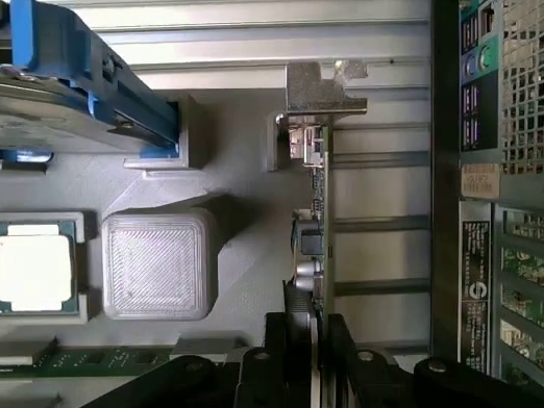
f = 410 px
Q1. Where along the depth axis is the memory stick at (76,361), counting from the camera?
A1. Estimated at 23.1 cm.

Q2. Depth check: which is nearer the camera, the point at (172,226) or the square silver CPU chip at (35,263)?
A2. the point at (172,226)

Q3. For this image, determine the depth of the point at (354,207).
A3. Approximately 25.2 cm.

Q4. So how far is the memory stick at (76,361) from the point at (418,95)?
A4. 25.3 cm

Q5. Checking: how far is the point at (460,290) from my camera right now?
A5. That's 23.7 cm.

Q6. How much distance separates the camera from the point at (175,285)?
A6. It's about 10.5 cm away.

